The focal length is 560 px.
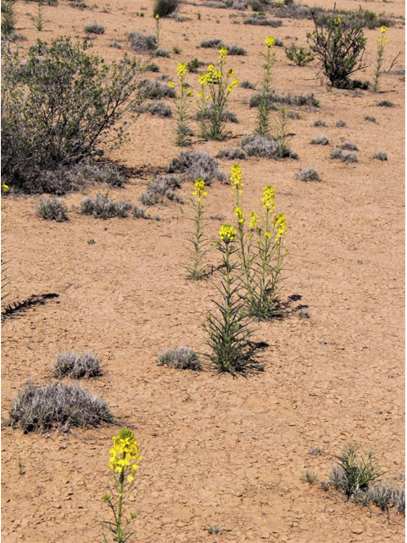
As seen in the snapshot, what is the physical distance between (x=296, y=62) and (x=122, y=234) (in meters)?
12.5

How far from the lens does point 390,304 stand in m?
5.86

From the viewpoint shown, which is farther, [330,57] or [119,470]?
[330,57]

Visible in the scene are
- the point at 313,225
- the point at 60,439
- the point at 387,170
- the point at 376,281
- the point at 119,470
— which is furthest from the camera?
the point at 387,170

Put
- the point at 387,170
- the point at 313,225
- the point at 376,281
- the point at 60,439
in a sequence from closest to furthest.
1. the point at 60,439
2. the point at 376,281
3. the point at 313,225
4. the point at 387,170

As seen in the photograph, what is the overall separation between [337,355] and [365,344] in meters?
0.39

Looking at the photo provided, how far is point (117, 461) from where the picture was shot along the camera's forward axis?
84.2 inches

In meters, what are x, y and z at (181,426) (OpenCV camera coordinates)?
(-0.15, 1.04, 3.78)

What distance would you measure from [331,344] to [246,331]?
793 millimetres

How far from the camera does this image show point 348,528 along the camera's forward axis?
305cm

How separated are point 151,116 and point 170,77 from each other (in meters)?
3.12

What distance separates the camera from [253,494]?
323cm

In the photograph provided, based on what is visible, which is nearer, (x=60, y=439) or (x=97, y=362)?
(x=60, y=439)

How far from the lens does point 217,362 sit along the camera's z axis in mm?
4531

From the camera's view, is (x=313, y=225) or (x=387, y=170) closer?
(x=313, y=225)

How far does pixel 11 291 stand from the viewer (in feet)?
17.3

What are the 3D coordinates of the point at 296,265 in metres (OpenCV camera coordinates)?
(1.07, -0.06, 6.46)

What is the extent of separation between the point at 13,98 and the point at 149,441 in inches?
238

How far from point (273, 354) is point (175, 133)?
6.61m

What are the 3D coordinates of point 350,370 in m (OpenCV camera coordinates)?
(1.24, 0.83, 4.71)

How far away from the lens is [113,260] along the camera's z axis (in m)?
6.16

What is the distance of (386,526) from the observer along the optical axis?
10.2 feet

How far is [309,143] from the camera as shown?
35.4 ft
